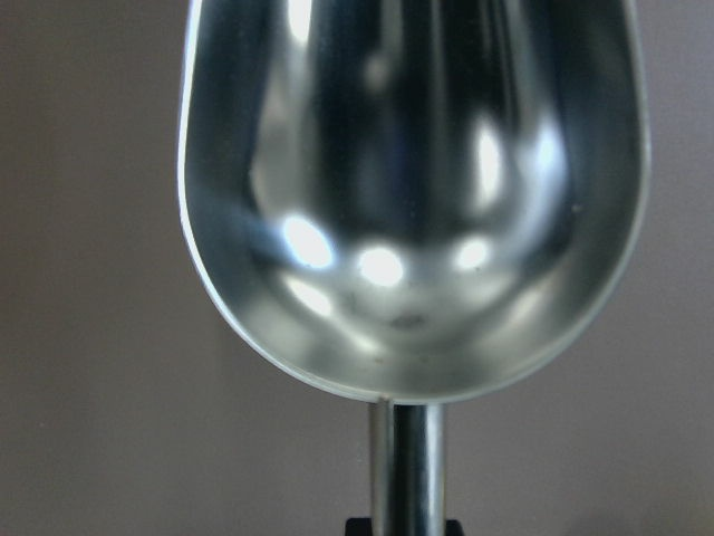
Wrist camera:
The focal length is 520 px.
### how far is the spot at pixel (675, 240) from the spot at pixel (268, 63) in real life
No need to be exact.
0.19 metres

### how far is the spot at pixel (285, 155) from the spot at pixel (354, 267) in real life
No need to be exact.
0.03 metres

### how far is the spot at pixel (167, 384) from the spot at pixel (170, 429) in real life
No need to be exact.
0.02 metres

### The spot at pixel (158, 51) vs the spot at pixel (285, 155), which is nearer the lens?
the spot at pixel (285, 155)

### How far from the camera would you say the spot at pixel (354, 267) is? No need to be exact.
0.12 metres

